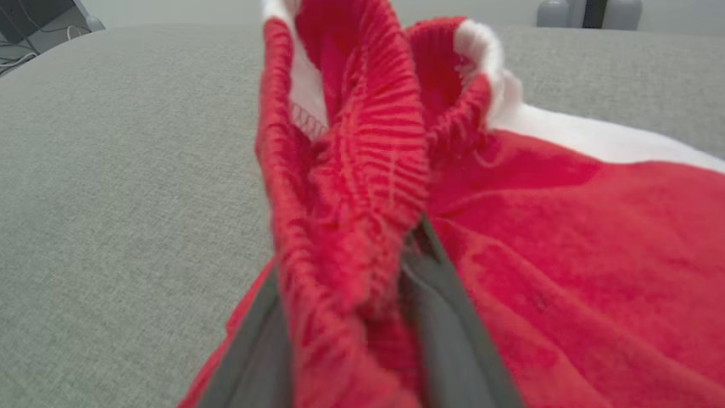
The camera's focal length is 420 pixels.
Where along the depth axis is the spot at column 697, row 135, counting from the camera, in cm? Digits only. 16.5
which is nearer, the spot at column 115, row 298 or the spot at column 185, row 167 spot at column 115, row 298
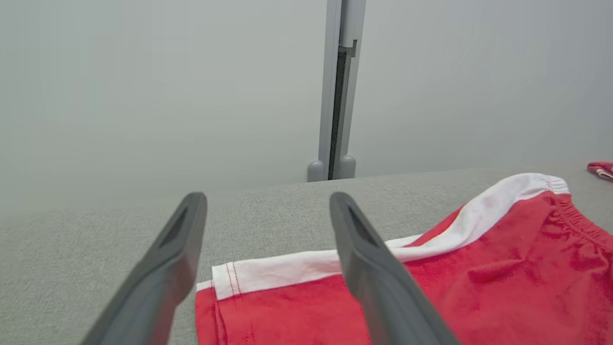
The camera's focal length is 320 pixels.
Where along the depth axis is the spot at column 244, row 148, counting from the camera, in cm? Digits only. 76.0
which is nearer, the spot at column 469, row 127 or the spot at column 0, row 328 spot at column 0, row 328
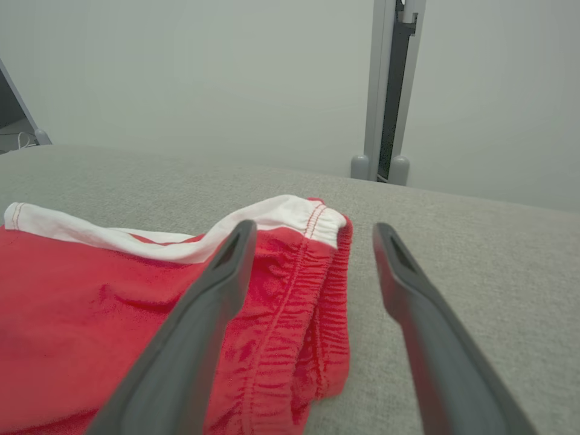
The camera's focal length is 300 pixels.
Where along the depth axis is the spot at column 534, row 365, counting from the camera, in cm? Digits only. 14.0
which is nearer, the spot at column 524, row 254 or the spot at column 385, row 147 spot at column 524, row 254
